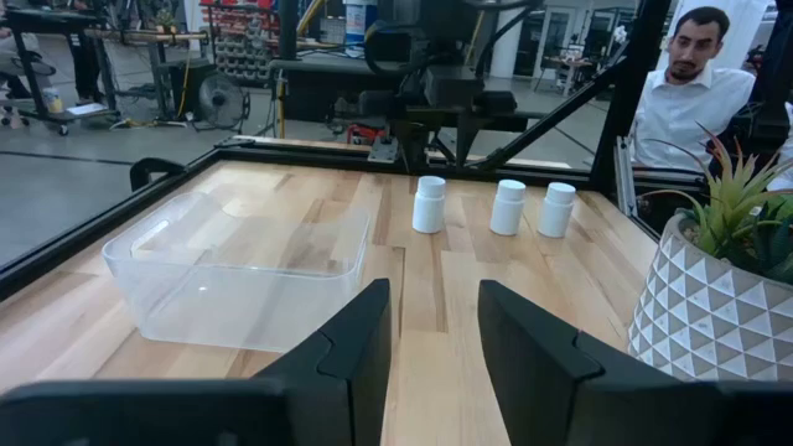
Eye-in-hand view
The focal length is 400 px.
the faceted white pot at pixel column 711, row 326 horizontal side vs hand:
right
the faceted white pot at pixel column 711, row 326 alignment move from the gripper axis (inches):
right: 8.1, down: 4.1
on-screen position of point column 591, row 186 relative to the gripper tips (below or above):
above
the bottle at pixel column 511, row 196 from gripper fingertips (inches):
15.5
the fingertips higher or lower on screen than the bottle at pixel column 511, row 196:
lower
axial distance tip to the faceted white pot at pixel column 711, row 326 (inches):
5.5
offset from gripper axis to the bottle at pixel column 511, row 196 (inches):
right: 4.8, down: 2.9
